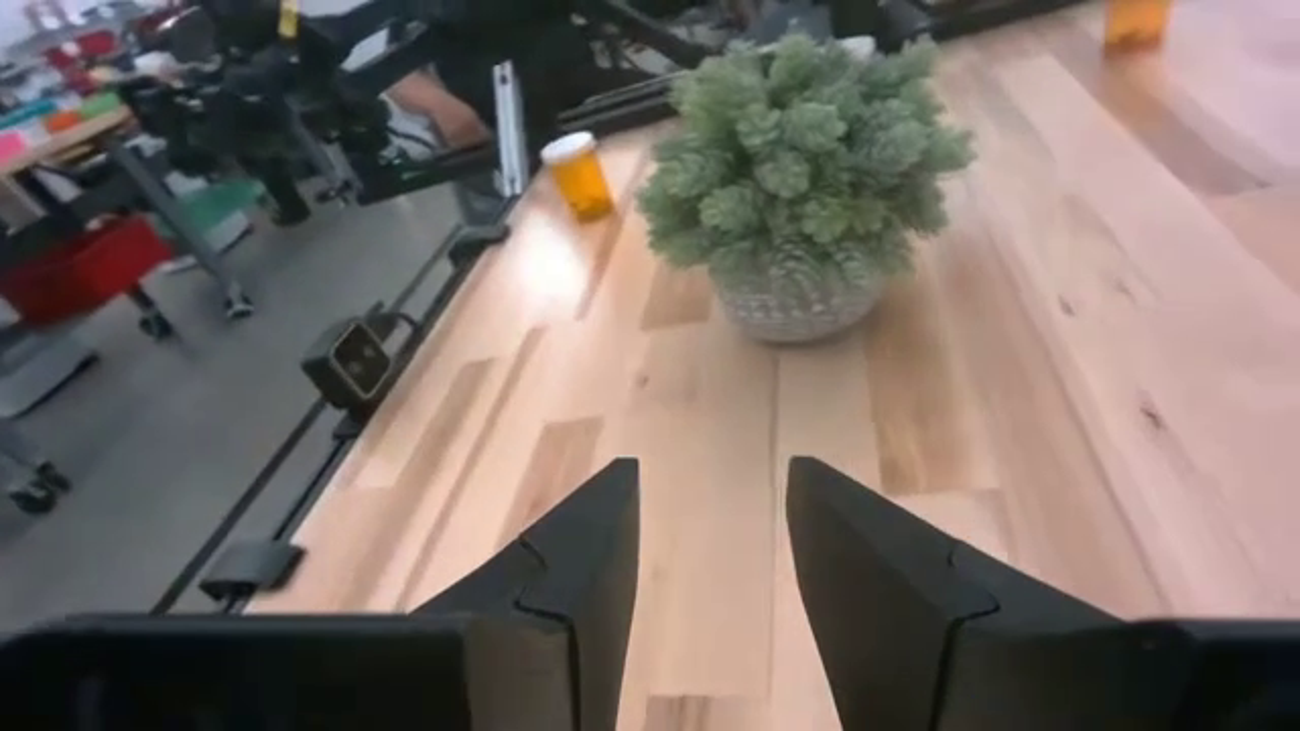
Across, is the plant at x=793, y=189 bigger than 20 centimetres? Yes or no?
no
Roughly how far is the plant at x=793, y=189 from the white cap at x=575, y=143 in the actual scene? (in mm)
336 millimetres
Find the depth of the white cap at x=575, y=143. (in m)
0.561 metres
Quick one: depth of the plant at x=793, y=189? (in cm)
27.2 centimetres
